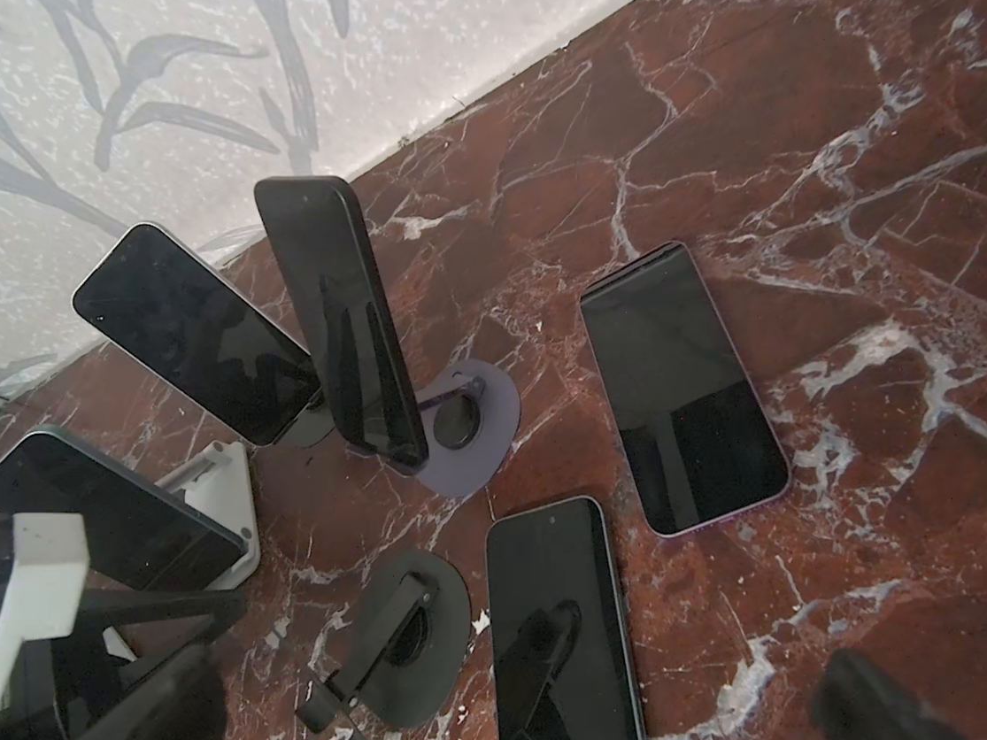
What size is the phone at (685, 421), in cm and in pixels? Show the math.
Actual span ≈ 14.6 cm
Endpoints: (617, 271), (728, 515)
Span in pixels = √((728 − 617)² + (515 − 271)²) = 268 px
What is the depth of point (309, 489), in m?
0.43
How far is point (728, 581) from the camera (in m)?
0.27
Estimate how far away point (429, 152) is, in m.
0.53
